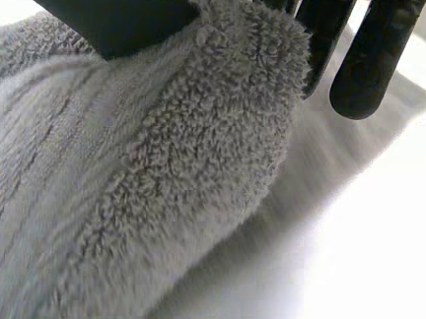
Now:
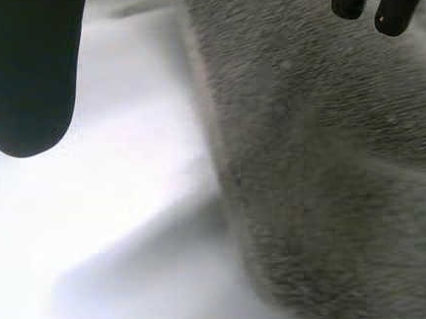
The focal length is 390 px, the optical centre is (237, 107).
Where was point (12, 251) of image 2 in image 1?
out of view
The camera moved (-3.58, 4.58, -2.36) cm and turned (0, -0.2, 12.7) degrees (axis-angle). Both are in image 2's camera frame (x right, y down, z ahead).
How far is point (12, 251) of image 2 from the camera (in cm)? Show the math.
Same point in image 1: out of view, so can't triangulate
Depth by eye ~ 34.1 cm
